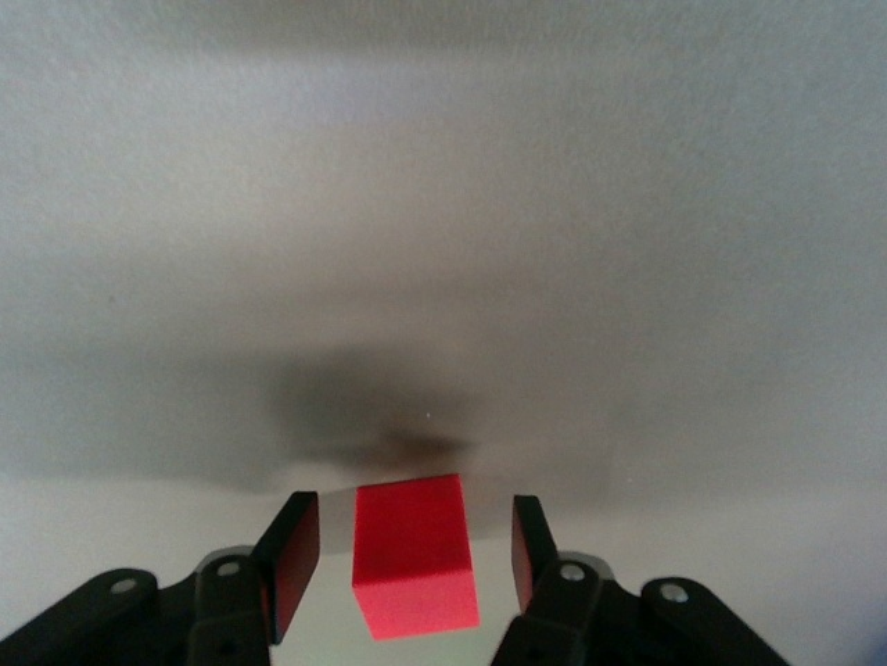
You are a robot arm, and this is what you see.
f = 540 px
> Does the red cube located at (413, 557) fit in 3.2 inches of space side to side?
Yes.
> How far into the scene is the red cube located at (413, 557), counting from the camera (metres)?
0.156 metres.
